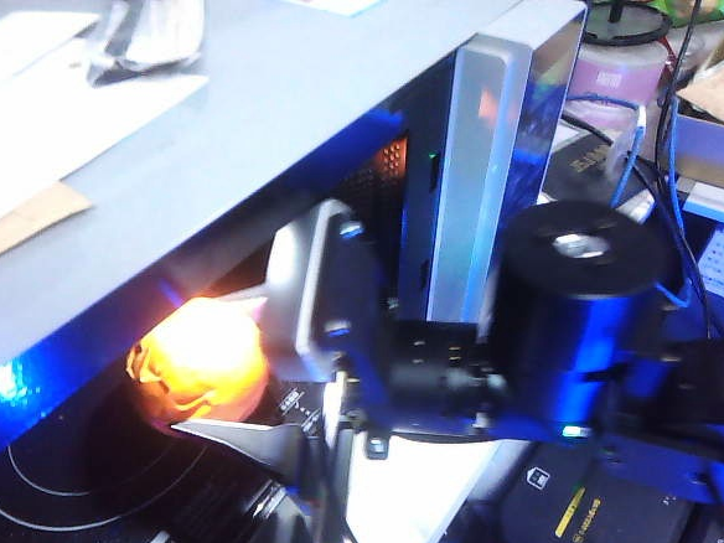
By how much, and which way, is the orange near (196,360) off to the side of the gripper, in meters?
0.067 meters to the left
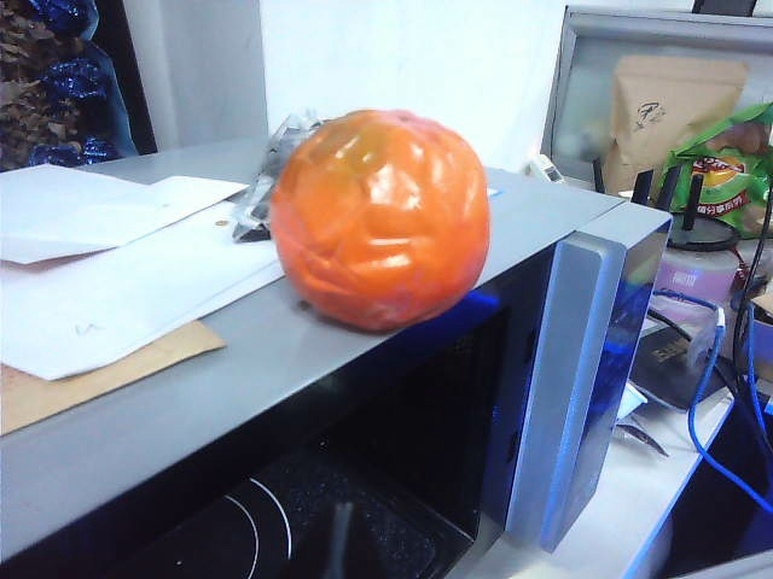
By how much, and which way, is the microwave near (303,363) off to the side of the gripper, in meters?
0.023 meters to the left
